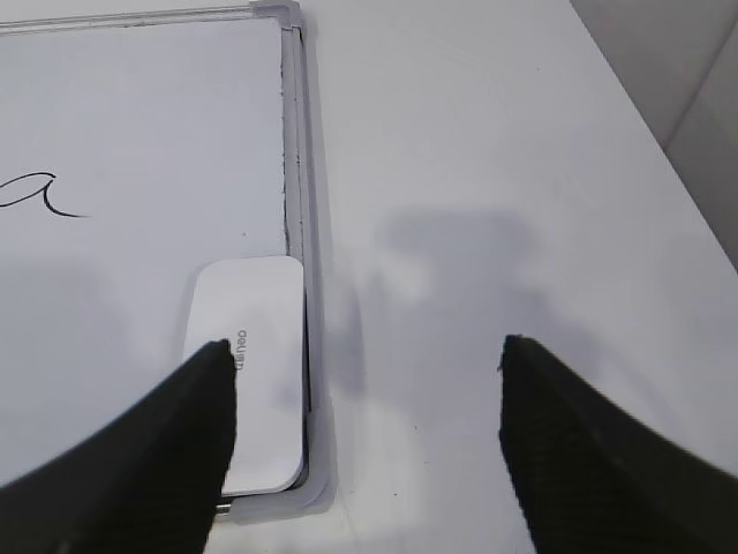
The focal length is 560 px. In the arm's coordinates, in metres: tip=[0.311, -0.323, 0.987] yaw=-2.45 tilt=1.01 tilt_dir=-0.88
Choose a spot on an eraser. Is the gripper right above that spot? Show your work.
Eraser: at (253, 372)
Where the gripper would land: (357, 522)
Offset right in the image ≈ -0.053 m
Offset up in the image ≈ 0.063 m
Image right, in the arm's axes = (cos(yaw), sin(yaw)) = (cos(-2.45), sin(-2.45)) = (-0.770, -0.638)
Image up, in the arm's axes = (-sin(yaw), cos(yaw)) = (0.638, -0.770)
Move = offset right × image right + offset up × image up = -0.053 × (-0.770, -0.638) + 0.063 × (0.638, -0.770) = (0.081, -0.015) m
Goal = tip + move = (0.311, -0.323) + (0.081, -0.015) = (0.392, -0.338) m
Length of the move = √(0.081² + (-0.015)²) = 0.082 m
Lined up (within 0.02 m)? 0.082 ≥ 0.02, so no
